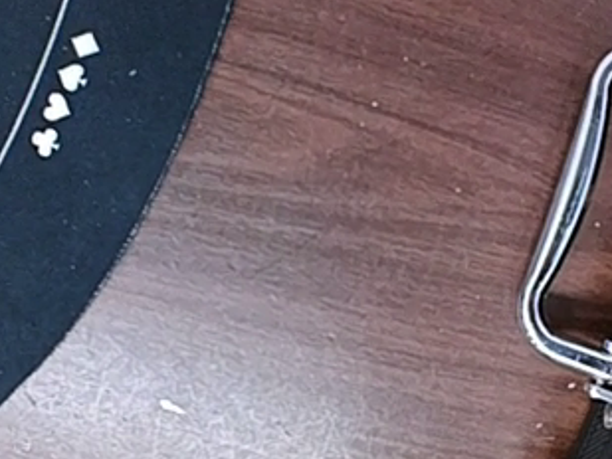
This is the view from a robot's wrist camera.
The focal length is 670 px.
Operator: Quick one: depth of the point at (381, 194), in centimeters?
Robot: 20 cm.
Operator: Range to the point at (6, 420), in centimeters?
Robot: Estimated at 22 cm.
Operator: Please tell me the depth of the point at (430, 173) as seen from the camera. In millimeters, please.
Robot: Around 200 mm.
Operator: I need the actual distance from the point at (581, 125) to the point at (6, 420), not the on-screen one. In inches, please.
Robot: The distance is about 8 in.
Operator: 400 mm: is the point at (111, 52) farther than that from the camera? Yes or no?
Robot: no
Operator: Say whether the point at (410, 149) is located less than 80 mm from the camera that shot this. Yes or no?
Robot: no
